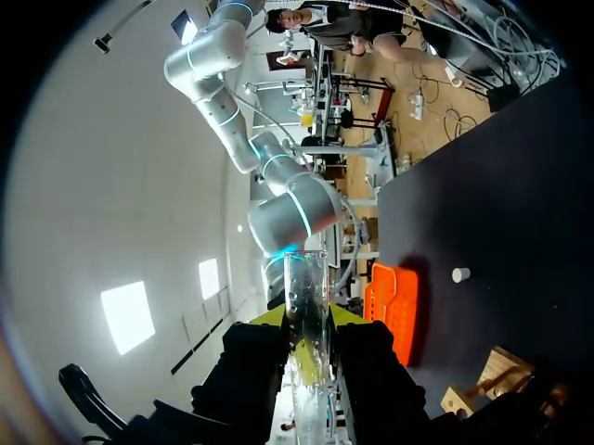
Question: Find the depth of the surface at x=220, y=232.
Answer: The depth is 3.526 m.

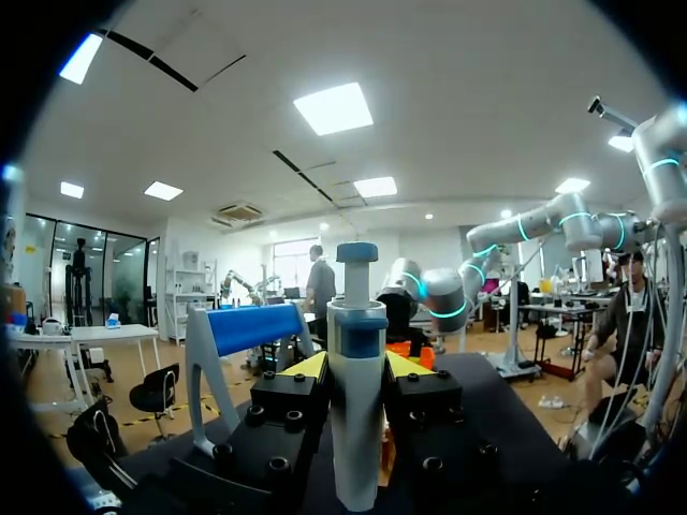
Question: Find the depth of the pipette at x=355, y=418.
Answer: The depth is 0.085 m.

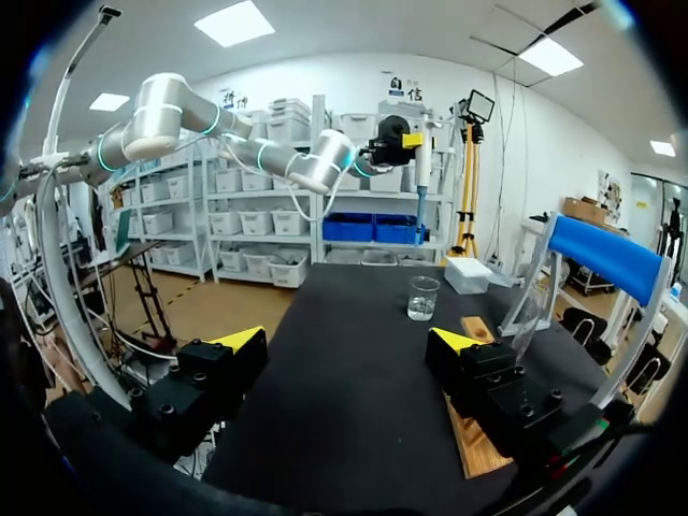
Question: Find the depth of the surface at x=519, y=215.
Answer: The depth is 2.237 m.

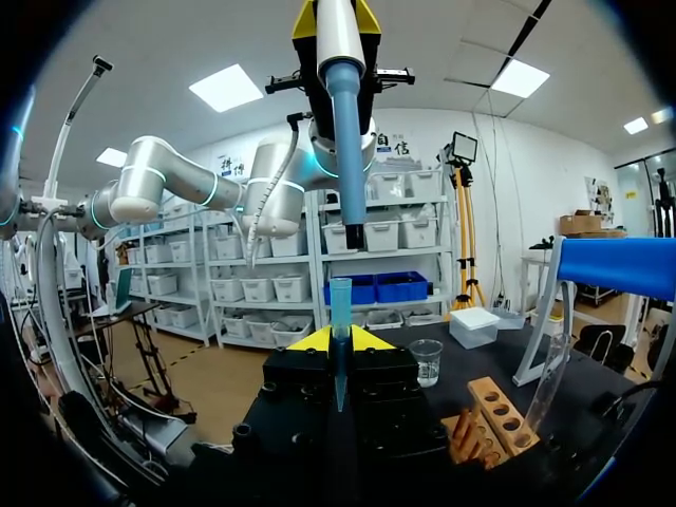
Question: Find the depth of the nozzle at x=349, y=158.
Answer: The depth is 0.091 m.

